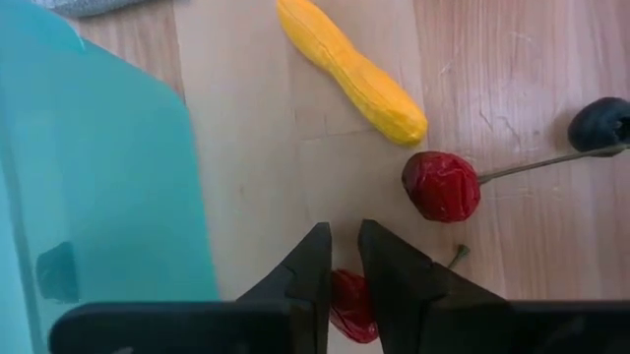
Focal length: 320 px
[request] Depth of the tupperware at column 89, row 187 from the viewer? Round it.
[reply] 7 centimetres
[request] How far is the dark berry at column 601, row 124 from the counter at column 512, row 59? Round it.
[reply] 3 centimetres
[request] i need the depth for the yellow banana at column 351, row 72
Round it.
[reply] 10 centimetres
